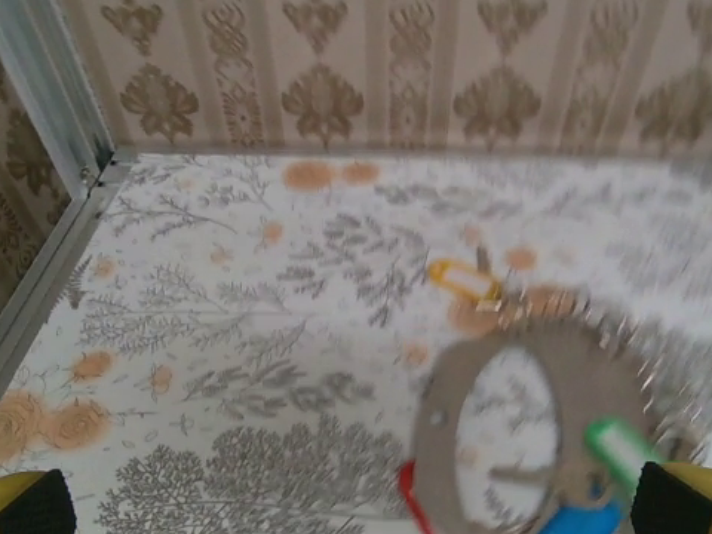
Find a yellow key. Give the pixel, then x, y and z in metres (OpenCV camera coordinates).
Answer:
(462, 278), at (0.068, 0.007, 0.375)

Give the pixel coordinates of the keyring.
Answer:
(433,432)

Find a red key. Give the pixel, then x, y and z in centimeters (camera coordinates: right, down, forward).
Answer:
(408, 485), at (2.6, 10.8, 28.2)

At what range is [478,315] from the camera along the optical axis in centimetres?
35.4

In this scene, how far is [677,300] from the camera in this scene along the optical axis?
35.6cm

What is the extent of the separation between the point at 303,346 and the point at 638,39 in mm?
325

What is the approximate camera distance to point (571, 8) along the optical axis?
412 millimetres

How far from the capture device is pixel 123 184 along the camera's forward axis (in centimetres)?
45.8

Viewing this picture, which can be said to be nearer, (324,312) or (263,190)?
(324,312)

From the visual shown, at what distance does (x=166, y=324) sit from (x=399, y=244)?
16.2cm

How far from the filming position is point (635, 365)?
325mm

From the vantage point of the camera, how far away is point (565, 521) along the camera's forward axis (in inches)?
10.24

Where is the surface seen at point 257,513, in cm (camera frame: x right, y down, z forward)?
(-4.8, 12.0, 27.4)

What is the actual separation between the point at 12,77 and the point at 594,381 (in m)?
0.464

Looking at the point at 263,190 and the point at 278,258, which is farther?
the point at 263,190

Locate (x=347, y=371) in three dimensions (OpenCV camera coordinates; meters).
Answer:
(-0.005, 0.060, 0.329)

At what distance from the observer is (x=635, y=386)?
0.316 metres

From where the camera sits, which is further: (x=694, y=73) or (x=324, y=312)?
(x=694, y=73)

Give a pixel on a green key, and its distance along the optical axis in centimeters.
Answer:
(622, 448), 28.9 centimeters

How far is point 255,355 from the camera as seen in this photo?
1.114ft

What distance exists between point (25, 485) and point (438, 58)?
0.428m
